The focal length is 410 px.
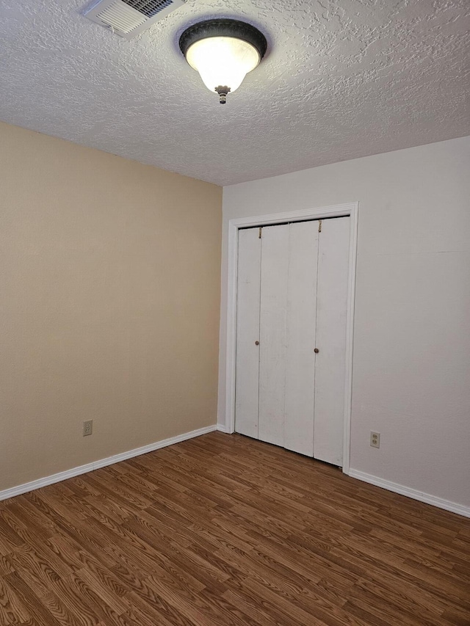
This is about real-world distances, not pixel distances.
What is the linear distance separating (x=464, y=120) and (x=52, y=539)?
3.51m

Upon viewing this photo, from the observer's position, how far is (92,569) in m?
2.13

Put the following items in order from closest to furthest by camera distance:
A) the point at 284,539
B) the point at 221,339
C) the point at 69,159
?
the point at 284,539
the point at 69,159
the point at 221,339

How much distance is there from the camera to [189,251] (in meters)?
4.00

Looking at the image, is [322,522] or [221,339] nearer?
[322,522]

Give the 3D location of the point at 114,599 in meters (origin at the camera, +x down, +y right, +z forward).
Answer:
(1.35, -0.57, 1.92)

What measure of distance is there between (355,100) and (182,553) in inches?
106

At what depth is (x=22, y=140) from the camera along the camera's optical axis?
2822mm

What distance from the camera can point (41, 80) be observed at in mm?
2150

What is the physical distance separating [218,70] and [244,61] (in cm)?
12

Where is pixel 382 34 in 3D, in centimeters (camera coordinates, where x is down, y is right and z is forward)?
(-116, 62, 171)

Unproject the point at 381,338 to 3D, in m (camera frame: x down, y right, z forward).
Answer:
(0.20, 1.13, 3.15)

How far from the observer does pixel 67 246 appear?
309 cm

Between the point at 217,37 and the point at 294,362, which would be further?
the point at 294,362

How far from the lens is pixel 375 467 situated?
3186 mm

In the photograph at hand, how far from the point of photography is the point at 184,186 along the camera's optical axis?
3912 millimetres

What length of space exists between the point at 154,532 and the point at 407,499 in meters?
1.81

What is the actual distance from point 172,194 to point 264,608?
3.22 meters

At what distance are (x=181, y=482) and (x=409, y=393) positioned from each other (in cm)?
184

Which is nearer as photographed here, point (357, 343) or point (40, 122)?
point (40, 122)

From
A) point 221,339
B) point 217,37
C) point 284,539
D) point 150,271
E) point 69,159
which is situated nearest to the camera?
point 217,37

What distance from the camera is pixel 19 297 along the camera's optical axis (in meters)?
2.86

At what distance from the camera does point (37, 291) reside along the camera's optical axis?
116 inches
